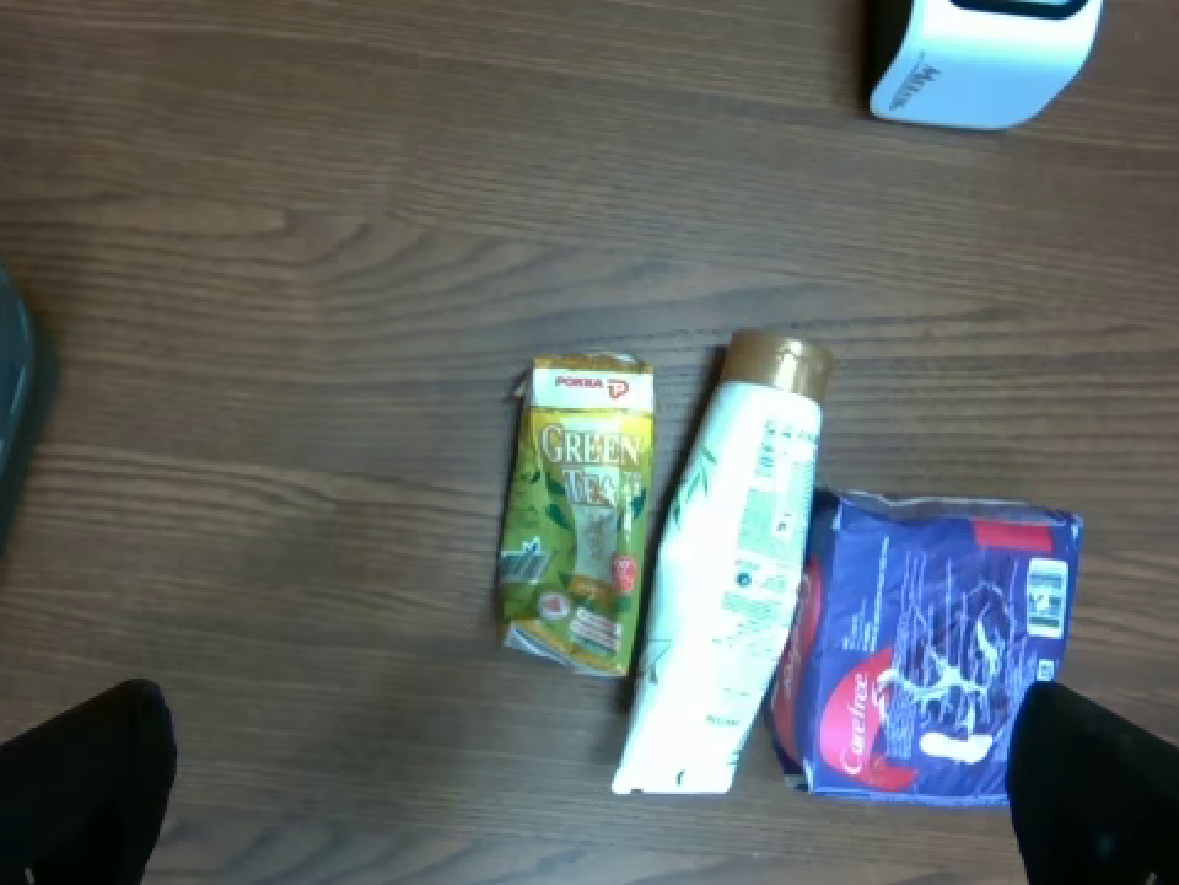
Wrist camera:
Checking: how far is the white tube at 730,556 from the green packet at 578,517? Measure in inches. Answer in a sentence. In the real scene, the white tube at 730,556 and the green packet at 578,517 are separated by 2.8 in, point to point.
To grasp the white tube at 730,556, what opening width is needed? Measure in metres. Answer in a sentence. To fit around the white tube at 730,556, the fingers should spread 0.061 m.
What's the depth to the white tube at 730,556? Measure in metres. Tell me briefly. The depth of the white tube at 730,556 is 0.355 m.
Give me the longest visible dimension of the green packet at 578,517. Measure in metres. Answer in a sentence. Based on the photo, the length of the green packet at 578,517 is estimated at 0.130 m.
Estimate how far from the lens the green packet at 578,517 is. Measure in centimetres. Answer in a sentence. The camera is separated from the green packet at 578,517 by 34.0 cm.
